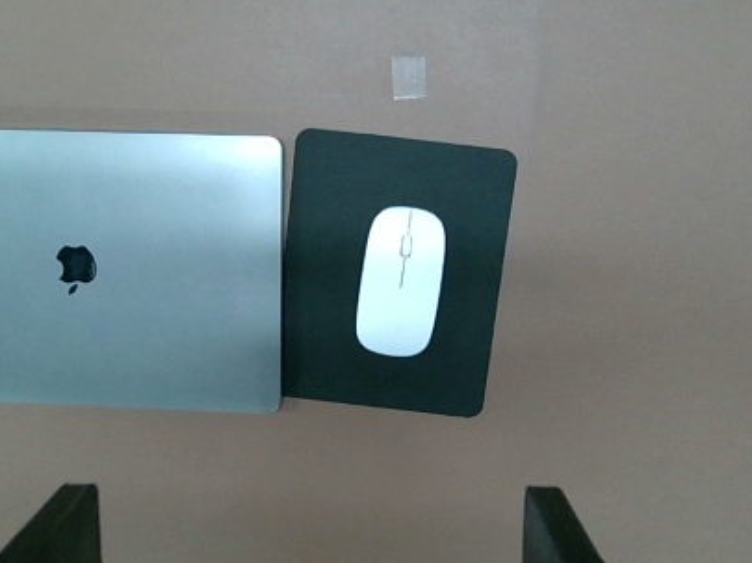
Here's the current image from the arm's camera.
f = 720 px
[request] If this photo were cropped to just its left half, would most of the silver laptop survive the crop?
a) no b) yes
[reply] b
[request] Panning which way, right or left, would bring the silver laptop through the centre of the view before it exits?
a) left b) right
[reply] a
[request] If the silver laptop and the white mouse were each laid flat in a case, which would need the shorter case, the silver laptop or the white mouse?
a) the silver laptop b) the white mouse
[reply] b
